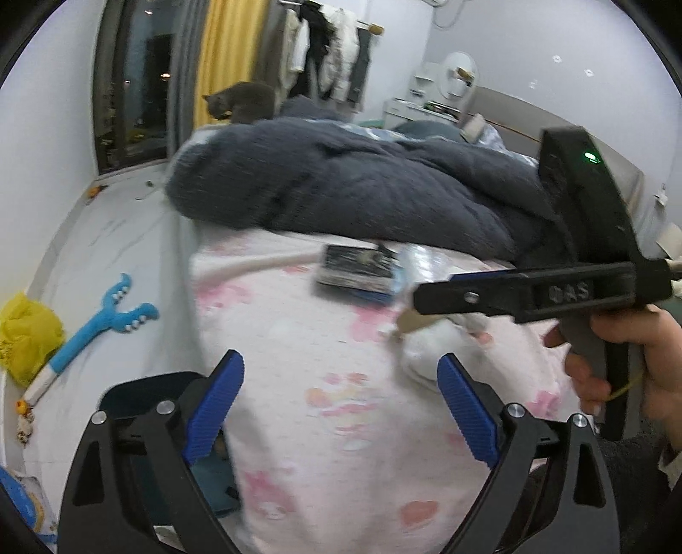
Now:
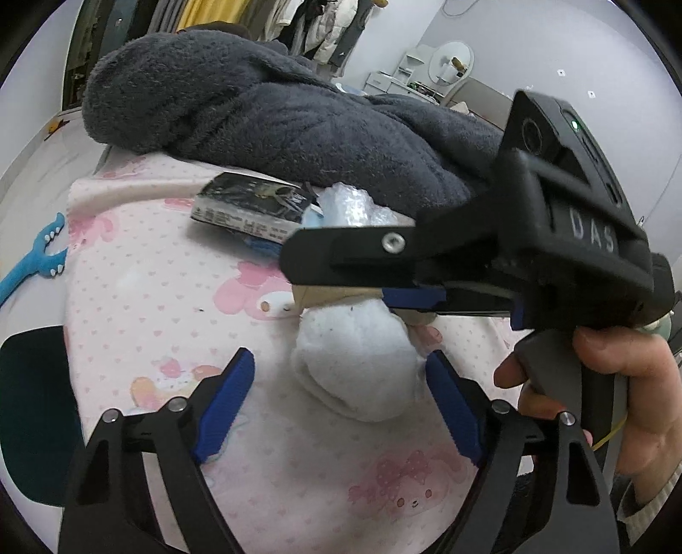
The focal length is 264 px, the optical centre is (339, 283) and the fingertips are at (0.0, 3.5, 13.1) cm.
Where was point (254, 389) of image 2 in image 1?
[386, 383]
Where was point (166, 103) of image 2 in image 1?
[259, 190]
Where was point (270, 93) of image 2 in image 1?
[337, 171]
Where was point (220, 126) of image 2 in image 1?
[305, 204]
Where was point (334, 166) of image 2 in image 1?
[396, 223]
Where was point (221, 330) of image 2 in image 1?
[359, 352]
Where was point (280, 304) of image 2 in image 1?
[389, 331]
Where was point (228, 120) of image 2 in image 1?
[310, 198]
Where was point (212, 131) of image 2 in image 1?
[298, 208]
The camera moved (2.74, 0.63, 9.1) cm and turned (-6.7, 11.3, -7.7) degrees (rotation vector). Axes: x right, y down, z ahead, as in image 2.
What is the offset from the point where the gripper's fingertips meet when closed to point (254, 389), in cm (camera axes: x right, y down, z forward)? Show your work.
Same point in image 1: (386, 383)
Lens distortion: too large to triangulate
Depth ≈ 11.1 cm
Right of the camera ≈ -4.0 cm
Down from the camera ≈ 5.0 cm
Offset = (right, down, depth) - fingertips = (-4.0, 5.0, 11.1) - (0.0, 3.5, 13.1) = (-4.0, 1.5, -2.0) cm
Between the fingers? maybe
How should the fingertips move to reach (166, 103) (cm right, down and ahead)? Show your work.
Same point in image 1: (259, 190)
Lens distortion: too large to triangulate
Depth ≈ 15.5 cm
Right of the camera ≈ -15.5 cm
Down from the camera ≈ -16.2 cm
Offset = (right, down, depth) - fingertips = (-15.5, -16.2, 15.5) - (0.0, 3.5, 13.1) = (-15.5, -19.7, 2.4) cm
Between the fingers? no
